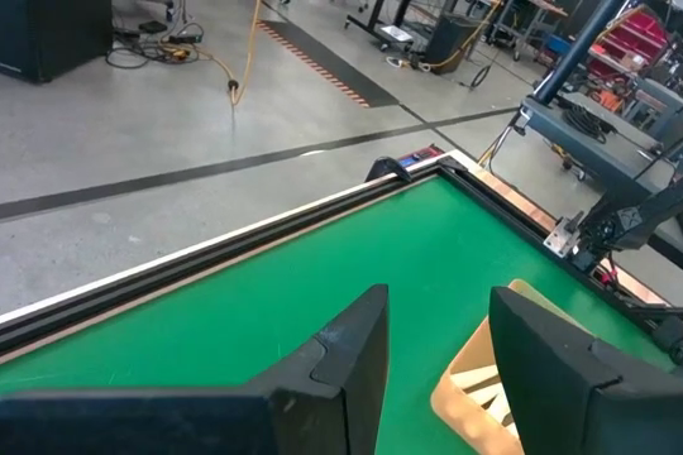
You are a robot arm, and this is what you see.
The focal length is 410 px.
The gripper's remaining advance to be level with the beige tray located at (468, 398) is 252 millimetres.
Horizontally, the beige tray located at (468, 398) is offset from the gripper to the right.
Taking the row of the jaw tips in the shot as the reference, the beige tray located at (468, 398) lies below it.
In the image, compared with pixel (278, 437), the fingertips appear higher.
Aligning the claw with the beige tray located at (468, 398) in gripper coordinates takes 59 millimetres to the right and 260 millimetres down.
